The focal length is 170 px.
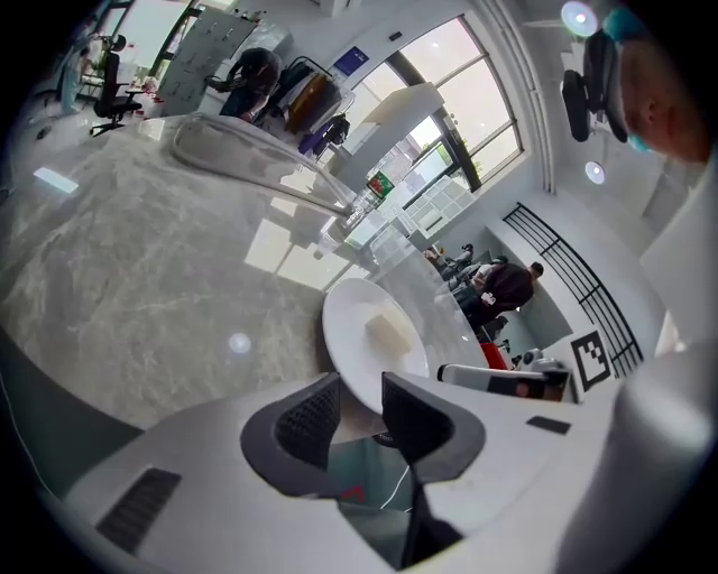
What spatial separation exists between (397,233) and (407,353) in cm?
60.9

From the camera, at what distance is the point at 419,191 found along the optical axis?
3.355 meters

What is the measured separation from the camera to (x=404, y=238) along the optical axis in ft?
2.518

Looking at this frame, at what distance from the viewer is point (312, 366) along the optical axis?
0.360 feet

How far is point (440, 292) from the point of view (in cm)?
64.5

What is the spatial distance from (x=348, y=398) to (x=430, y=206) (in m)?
3.588

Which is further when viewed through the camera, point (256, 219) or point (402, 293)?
point (402, 293)

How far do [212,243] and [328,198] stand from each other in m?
0.280

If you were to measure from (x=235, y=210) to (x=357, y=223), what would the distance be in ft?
0.898

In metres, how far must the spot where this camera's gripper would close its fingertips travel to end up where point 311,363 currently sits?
0.043

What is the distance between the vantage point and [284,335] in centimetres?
10.9

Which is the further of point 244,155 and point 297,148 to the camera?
point 297,148

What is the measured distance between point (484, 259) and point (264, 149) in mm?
6700

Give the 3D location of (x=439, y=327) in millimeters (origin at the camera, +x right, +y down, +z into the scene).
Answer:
(179, 92, 363)

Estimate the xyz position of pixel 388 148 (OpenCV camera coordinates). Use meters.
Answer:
(0.270, -1.362, 1.364)

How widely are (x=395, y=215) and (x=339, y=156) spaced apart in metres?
1.604

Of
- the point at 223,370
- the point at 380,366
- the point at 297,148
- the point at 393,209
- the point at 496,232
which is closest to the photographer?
the point at 223,370

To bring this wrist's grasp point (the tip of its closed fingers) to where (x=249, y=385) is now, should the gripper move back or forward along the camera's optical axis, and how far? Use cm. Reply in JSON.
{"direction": "back", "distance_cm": 3.5}

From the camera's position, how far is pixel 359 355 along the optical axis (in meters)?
0.135

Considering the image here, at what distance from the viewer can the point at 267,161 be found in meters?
0.244

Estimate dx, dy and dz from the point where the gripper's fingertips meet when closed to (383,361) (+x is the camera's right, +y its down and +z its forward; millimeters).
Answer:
(13, 18, 46)

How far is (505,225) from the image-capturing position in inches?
141.77

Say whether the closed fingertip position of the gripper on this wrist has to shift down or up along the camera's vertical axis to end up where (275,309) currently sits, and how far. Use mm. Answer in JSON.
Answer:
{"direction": "up", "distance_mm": 37}

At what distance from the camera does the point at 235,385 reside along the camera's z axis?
0.070 metres

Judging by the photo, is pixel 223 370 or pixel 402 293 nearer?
pixel 223 370

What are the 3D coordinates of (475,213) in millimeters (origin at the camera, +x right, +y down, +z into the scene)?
(2949, -1927, 3688)

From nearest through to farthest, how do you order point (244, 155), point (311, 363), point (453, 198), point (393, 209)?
1. point (311, 363)
2. point (244, 155)
3. point (453, 198)
4. point (393, 209)
